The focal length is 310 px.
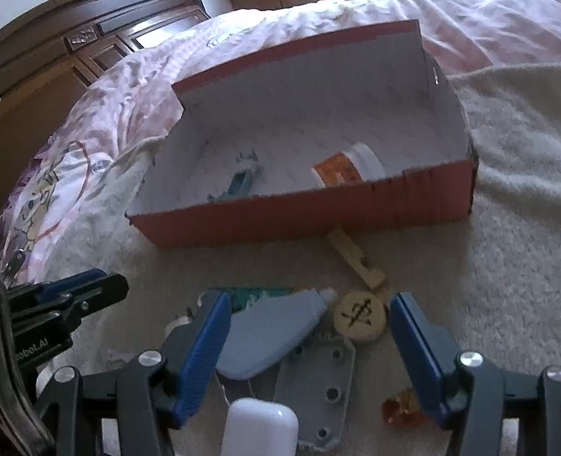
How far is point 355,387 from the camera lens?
152mm

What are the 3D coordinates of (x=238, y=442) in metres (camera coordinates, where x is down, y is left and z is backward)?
(0.112, 0.025, -0.135)

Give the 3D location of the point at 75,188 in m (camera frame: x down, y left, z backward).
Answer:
(-0.070, 0.392, -0.495)

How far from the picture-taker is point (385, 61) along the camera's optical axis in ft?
0.84

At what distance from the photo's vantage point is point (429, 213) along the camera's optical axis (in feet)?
0.61

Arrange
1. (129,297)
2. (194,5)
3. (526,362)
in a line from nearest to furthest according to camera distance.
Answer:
(526,362), (129,297), (194,5)

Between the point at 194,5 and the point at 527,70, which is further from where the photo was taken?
the point at 194,5

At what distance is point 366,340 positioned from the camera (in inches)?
6.34

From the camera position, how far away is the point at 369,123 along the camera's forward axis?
0.28m

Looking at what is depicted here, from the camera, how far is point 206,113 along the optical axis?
1.138 ft

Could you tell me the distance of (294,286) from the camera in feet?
0.68

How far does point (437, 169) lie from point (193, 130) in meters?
0.29

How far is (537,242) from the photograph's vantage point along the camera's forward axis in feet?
0.49

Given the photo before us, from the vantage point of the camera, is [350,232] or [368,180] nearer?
[368,180]

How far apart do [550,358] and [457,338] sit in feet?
0.20

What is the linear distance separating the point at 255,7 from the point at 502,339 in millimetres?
2628

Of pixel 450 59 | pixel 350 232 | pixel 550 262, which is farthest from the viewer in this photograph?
pixel 450 59

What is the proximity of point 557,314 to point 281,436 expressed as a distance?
167 millimetres

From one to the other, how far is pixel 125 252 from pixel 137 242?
0.062ft

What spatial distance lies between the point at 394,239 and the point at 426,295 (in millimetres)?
47

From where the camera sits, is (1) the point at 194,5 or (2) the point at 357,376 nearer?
(2) the point at 357,376

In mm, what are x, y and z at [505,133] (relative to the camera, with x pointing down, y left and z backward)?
(-82, -196, -212)

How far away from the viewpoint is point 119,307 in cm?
26.3
